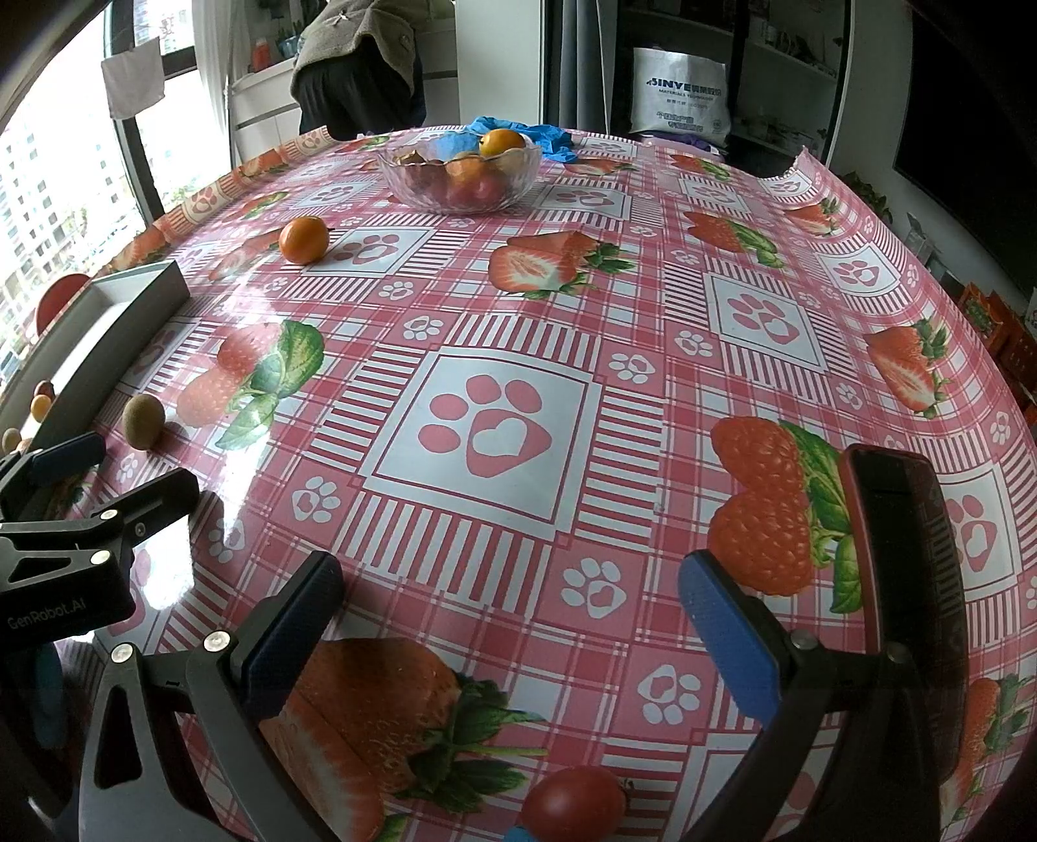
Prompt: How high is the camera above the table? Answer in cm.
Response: 11.3 cm.

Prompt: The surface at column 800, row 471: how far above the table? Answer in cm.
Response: 0.0 cm.

